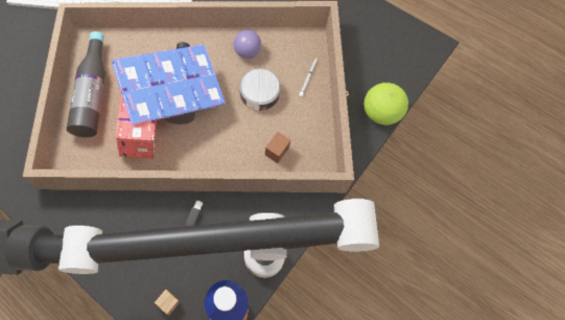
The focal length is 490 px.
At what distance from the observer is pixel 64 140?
95.5 cm

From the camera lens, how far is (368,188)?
1.649 m

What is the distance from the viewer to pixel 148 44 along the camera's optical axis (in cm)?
105.3

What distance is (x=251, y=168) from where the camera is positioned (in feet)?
3.162

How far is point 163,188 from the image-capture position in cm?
92.5

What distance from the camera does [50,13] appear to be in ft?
3.513

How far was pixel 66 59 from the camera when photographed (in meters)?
1.008

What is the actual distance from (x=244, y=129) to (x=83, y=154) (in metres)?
0.332

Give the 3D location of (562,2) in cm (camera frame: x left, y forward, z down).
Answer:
(-107.3, 198.9, -61.2)

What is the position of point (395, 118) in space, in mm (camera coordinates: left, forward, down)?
(-216, 974, -81)

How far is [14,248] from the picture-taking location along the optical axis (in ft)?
2.273

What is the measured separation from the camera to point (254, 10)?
103.4 cm

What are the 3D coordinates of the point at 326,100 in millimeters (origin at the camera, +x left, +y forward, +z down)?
(-90, 1031, -124)
